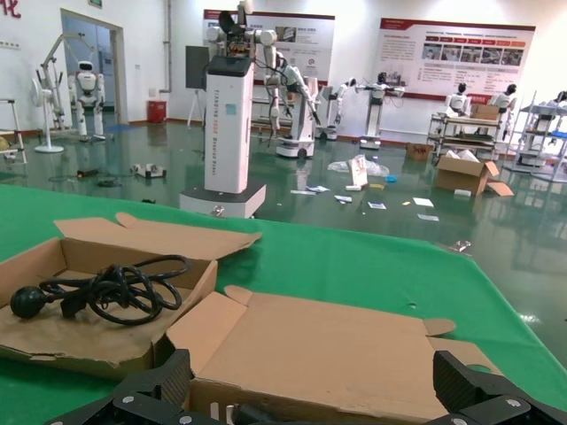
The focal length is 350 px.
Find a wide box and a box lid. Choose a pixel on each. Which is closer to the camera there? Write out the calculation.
Wide box: at (479, 111), depth ≈ 562.0 cm
Box lid: at (154, 236), depth ≈ 63.2 cm
Compare the depths: 63.2 < 562.0
Closer to the camera: box lid
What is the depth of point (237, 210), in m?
2.466
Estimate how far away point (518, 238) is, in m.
3.017
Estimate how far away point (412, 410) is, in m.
0.289
